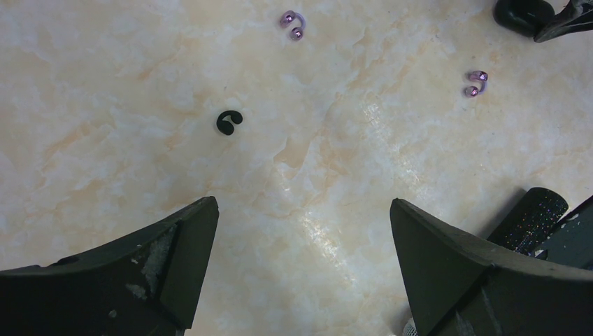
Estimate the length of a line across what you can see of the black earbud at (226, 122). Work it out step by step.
Actual size ≈ 2.7 cm
Endpoints: (220, 131), (236, 111)
Apparent size = √((236 − 220)² + (131 − 111)²) = 26 px
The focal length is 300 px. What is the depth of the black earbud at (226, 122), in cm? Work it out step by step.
Distance = focal length × actual size / apparent size = 300 × 2.7 / 26 = 31.2 cm
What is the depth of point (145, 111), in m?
0.30
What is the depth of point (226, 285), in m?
0.31
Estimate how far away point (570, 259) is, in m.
0.36
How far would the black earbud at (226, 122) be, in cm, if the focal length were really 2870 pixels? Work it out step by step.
Distance = focal length × actual size / apparent size = 2870 × 2.7 / 26 = 298.0 cm
